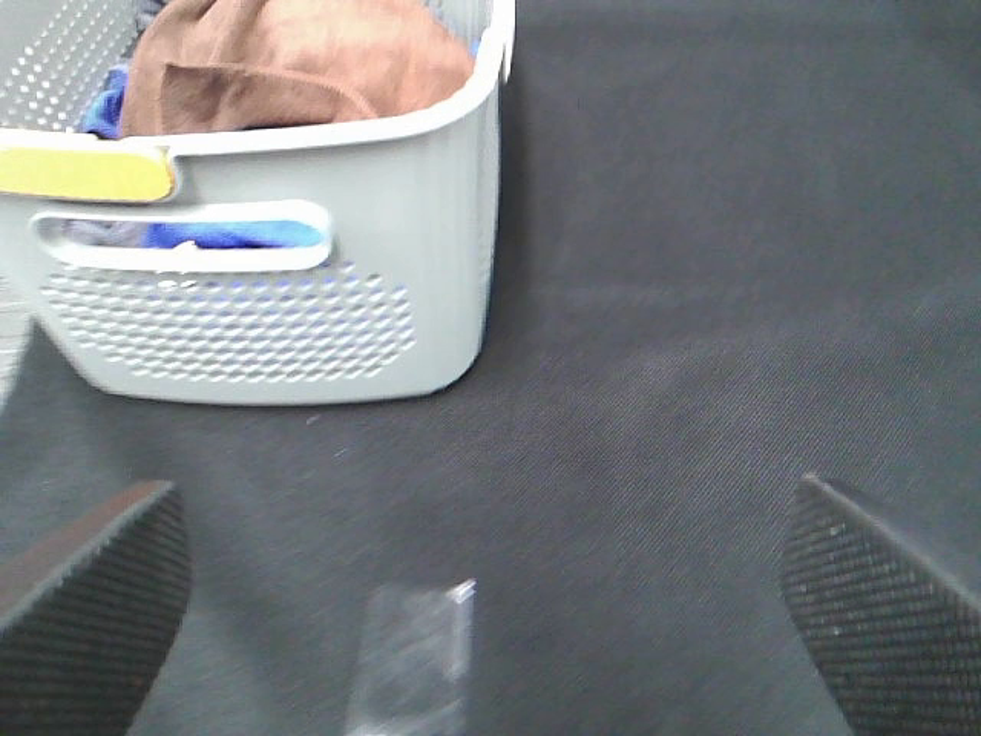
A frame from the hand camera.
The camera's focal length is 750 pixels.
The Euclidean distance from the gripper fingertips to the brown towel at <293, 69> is 40.2 cm.
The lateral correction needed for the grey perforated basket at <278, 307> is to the left.
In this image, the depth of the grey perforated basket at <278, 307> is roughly 34.4 cm.
